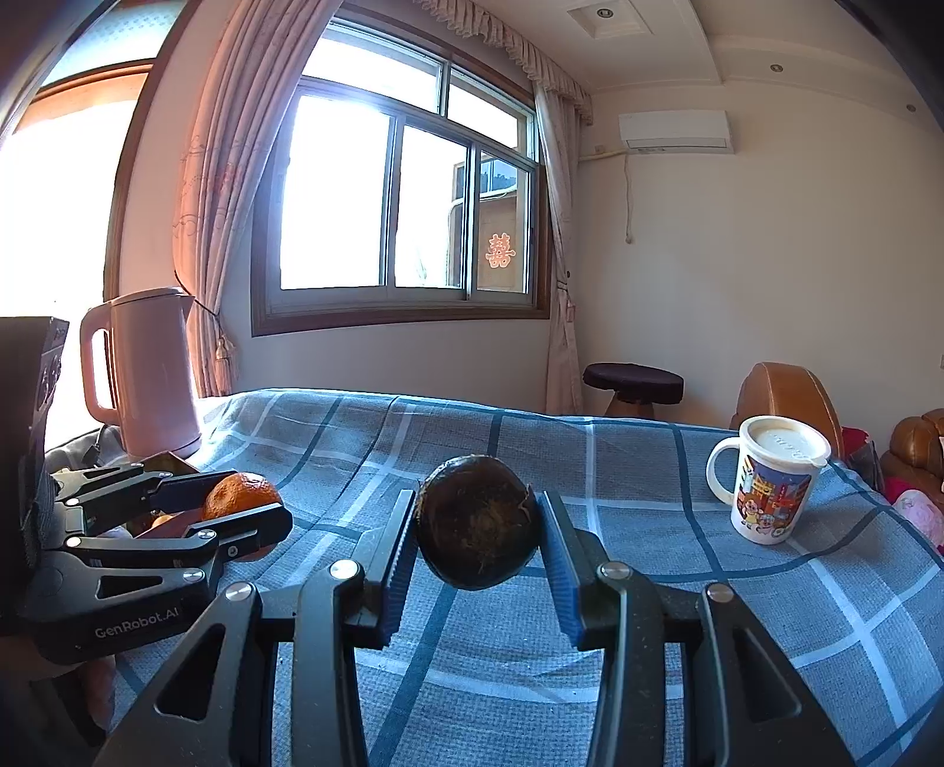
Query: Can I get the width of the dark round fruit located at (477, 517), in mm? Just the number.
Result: 38
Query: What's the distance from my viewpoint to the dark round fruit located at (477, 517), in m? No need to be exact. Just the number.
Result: 0.10
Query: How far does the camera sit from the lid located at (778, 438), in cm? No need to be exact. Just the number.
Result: 25
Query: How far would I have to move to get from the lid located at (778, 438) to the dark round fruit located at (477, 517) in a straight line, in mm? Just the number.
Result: 321
